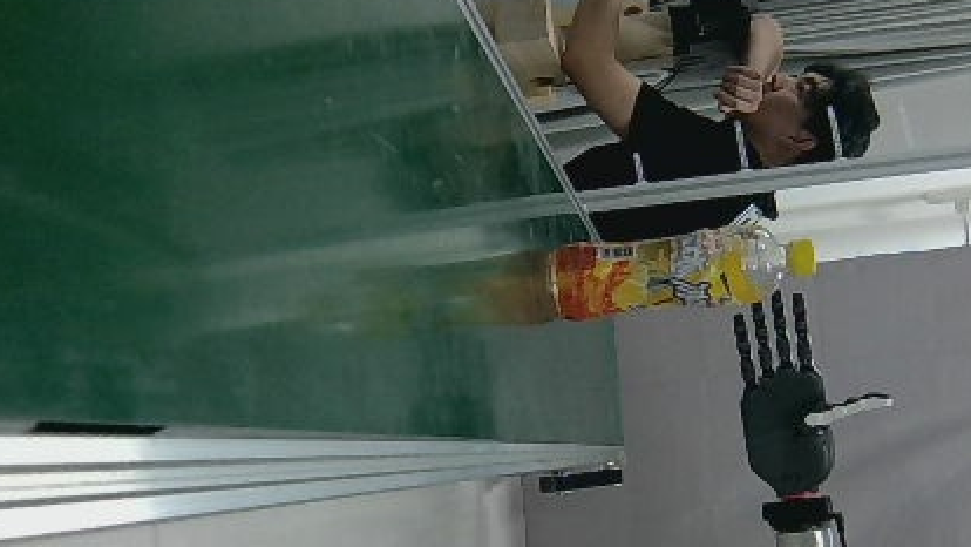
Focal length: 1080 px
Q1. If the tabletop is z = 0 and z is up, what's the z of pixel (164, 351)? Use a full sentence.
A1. Pixel (164, 351) is 0 mm above the tabletop.

